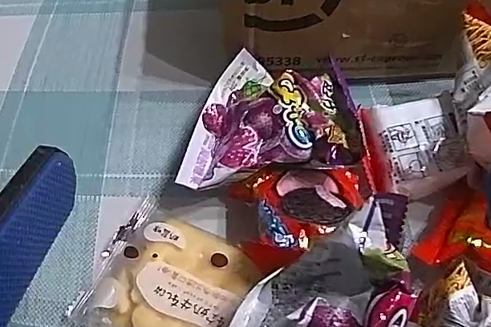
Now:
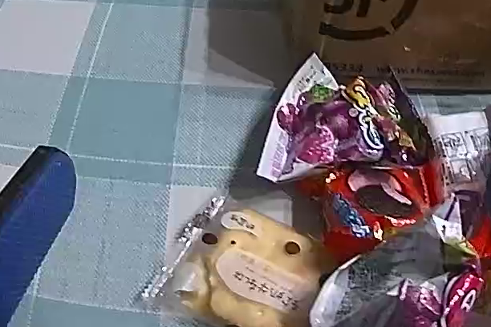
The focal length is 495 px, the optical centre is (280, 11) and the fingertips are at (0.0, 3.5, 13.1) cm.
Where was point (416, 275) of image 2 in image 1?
[336, 292]
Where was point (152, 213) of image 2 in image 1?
[81, 228]
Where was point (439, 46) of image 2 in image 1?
[381, 29]
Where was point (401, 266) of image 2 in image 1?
[325, 280]
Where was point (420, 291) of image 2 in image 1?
[335, 312]
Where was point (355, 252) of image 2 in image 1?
[278, 264]
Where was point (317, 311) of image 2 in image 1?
out of view
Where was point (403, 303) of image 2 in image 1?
[310, 326]
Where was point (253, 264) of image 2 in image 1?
[175, 279]
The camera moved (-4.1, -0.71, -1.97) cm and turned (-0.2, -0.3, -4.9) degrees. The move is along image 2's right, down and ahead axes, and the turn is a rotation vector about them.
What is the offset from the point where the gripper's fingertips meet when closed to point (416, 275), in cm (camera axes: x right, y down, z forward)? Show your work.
Match in image 1: (336, 292)
Lens distortion: too large to triangulate
Estimated depth ≈ 16.7 cm
Right of the camera ≈ 5.3 cm
Down from the camera ≈ 10.3 cm
Offset = (right, down, depth) - fingertips = (5.3, 10.3, 16.7) - (0.0, 3.5, 13.1) = (5.3, 6.8, 3.6) cm
Between the fingers? no
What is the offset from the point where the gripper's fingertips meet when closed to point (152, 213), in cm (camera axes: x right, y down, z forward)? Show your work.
Match in image 1: (81, 228)
Lens distortion: too large to triangulate
Estimated depth ≈ 24.1 cm
Right of the camera ≈ -6.8 cm
Down from the camera ≈ 10.8 cm
Offset = (right, down, depth) - fingertips = (-6.8, 10.8, 24.1) - (0.0, 3.5, 13.1) = (-6.8, 7.3, 11.0) cm
Between the fingers? no
